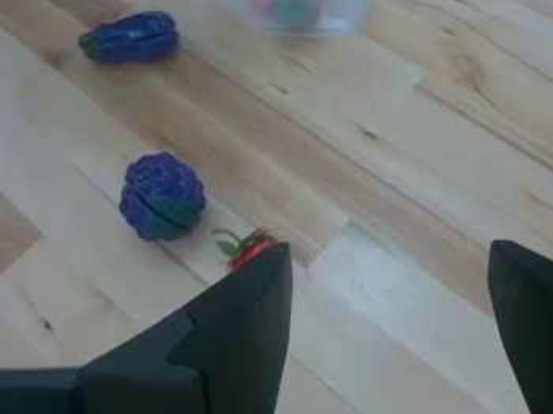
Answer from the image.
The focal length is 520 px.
Measured along its longest side, the purple eggplant is about 70 mm.
The real-world width of the purple eggplant is close to 32 mm.
